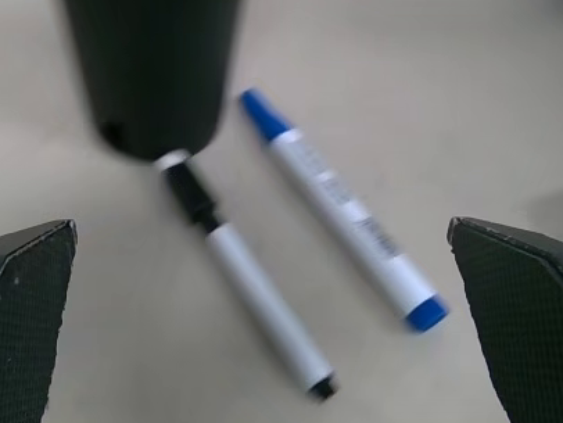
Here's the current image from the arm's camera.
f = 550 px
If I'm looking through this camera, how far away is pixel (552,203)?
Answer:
226 mm
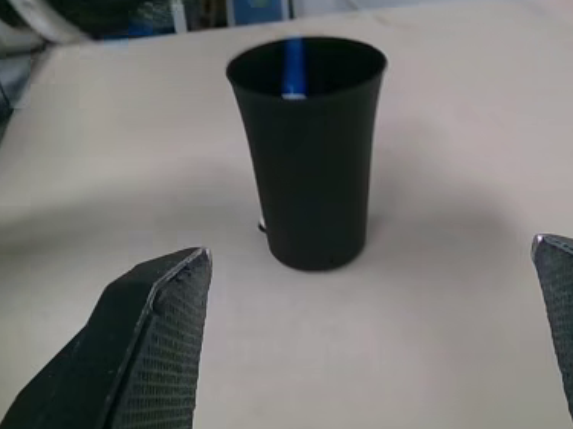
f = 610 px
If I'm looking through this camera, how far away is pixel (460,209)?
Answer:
378 mm
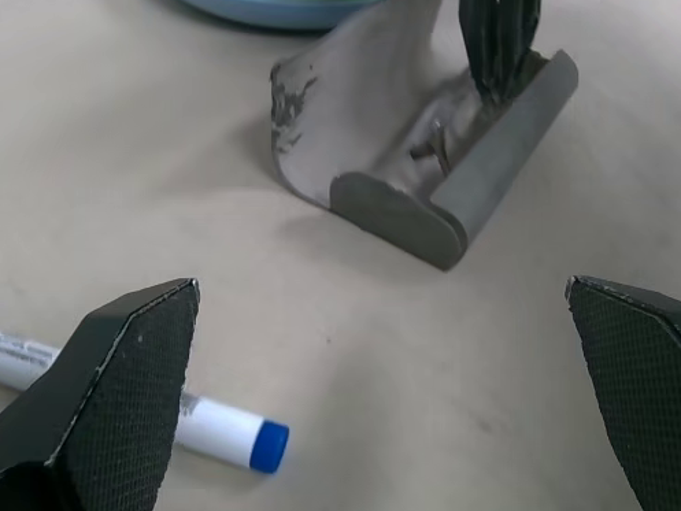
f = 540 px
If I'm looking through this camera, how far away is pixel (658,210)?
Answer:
246 mm
